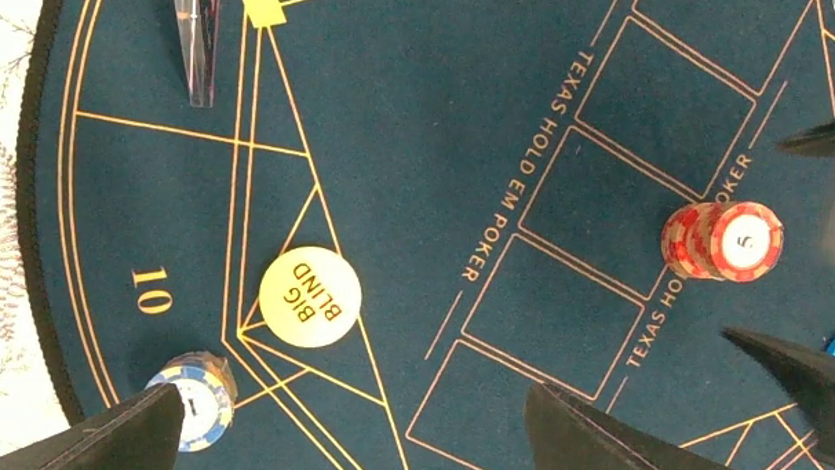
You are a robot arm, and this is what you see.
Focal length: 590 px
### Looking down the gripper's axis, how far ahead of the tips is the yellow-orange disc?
About 118 mm along the axis.

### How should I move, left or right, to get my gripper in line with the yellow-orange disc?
Looks like left.

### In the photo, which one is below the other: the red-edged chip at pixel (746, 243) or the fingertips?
The fingertips appear below the red-edged chip at pixel (746, 243) in the photo.

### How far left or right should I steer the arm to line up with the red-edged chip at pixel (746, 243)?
195 mm right.

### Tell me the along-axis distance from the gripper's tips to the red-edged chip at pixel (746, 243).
About 137 mm, forward only.

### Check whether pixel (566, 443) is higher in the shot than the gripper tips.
No.

